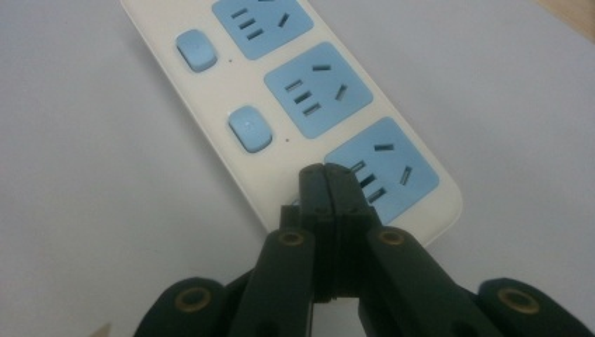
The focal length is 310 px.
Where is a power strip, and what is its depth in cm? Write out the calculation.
Pixel: (289, 108)
Opposite edges: (224, 163), (354, 58)
Size in pixels = √((354 - 224)² + (163 - 58)²) = 167 px
True size ≈ 7.0 cm
Depth = focal length × true size / size in pixels = 310 × 7.0 / 167 = 13.0 cm
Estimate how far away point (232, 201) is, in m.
0.141
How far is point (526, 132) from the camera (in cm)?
15.8
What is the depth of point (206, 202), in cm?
14.0
